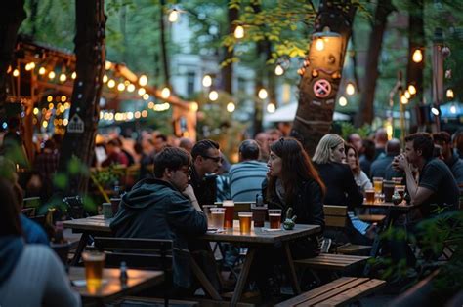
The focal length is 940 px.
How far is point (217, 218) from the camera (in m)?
8.594
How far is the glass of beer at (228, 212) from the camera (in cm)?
885.2
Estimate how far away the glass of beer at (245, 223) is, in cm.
846.1
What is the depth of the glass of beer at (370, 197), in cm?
1210.9
